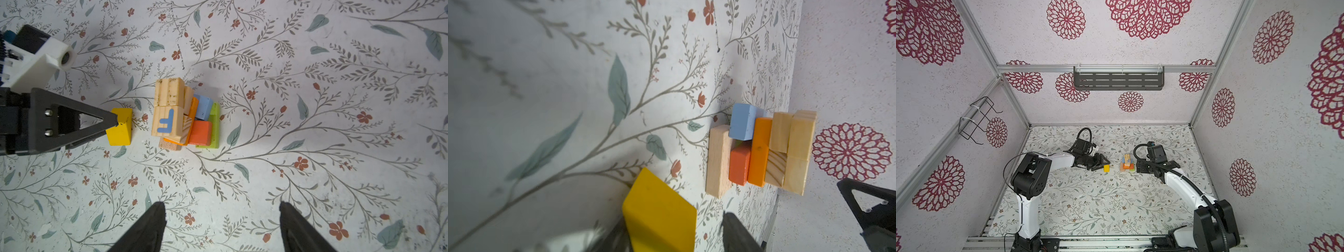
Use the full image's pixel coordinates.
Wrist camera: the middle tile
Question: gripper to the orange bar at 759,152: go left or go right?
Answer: right

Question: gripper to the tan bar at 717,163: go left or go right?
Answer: right

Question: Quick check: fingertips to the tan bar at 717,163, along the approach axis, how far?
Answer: about 6.3 centimeters

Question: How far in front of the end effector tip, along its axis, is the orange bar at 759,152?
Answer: about 6.7 centimeters

